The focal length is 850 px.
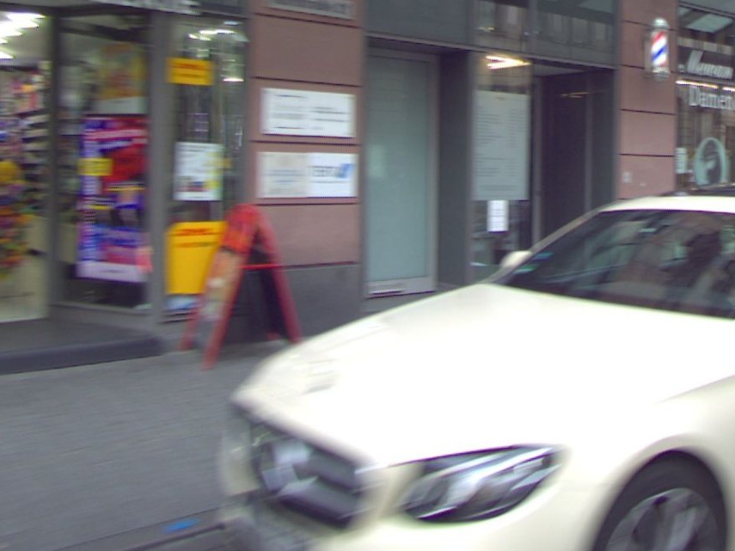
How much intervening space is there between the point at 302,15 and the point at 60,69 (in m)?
1.91

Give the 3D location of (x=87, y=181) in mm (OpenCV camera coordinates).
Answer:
(-2167, -727, 7102)

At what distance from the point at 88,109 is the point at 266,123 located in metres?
1.39

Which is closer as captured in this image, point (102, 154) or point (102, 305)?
point (102, 154)

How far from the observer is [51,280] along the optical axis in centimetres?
722

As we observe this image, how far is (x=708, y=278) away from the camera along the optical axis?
180 inches

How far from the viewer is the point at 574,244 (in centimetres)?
431

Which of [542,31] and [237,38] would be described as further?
[542,31]

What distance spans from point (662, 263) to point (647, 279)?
0.19 m

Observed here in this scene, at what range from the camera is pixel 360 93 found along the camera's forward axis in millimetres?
7978

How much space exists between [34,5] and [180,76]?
4.39 ft

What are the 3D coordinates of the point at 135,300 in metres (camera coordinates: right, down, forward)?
(-1.75, 0.16, 7.01)

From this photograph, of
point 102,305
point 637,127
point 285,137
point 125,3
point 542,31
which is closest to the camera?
point 125,3

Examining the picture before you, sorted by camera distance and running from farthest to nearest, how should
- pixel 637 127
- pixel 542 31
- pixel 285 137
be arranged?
pixel 637 127, pixel 542 31, pixel 285 137

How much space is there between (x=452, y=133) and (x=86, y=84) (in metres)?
3.26

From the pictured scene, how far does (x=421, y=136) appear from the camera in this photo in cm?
835

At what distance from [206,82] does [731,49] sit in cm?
693

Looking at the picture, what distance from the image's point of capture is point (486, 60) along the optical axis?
8296 mm

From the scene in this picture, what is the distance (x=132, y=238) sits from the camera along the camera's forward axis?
6859 millimetres

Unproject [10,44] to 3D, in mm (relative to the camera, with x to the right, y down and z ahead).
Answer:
(-4588, -2925, 11718)

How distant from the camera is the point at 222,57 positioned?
7139mm

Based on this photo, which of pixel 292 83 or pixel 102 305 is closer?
pixel 292 83

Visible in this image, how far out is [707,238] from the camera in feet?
14.6
